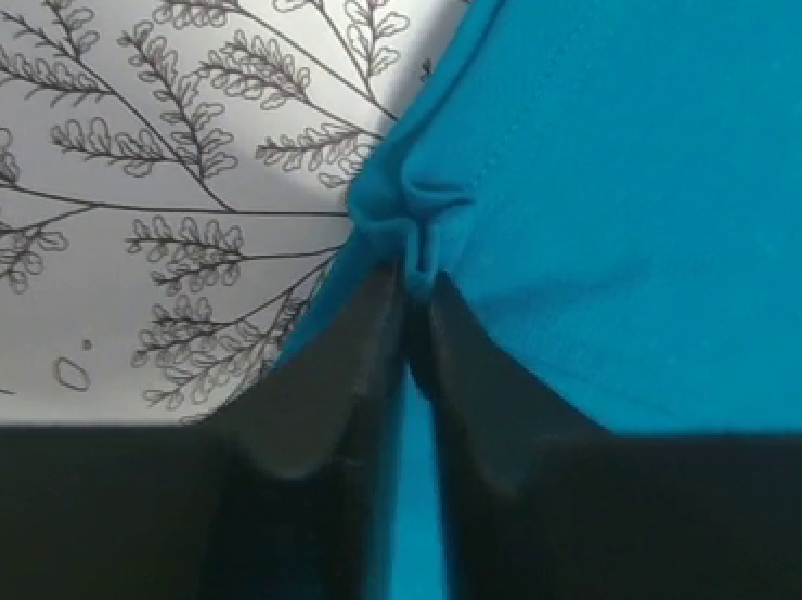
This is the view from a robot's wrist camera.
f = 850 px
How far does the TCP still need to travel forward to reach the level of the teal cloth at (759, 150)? approximately 3.1 cm
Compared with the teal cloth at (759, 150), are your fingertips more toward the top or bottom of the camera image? bottom
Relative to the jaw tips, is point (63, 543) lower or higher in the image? lower
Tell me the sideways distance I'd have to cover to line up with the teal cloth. right: 6.9 cm
